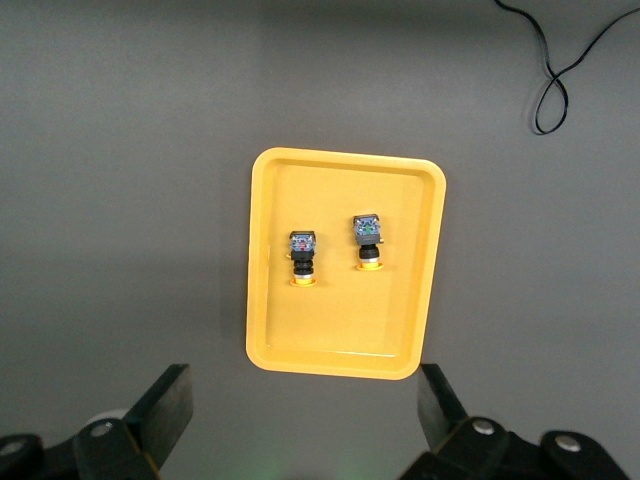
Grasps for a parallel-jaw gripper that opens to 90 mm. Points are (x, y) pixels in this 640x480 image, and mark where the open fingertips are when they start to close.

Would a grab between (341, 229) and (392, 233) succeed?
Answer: Yes

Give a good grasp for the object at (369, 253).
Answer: [[349, 243], [388, 238]]

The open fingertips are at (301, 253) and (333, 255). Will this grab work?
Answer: No

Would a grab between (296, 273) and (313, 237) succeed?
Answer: No

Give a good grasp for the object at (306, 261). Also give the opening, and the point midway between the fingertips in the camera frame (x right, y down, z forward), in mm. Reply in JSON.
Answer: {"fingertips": [[286, 257], [321, 257]], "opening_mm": 52, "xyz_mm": [-28, 24, 570]}

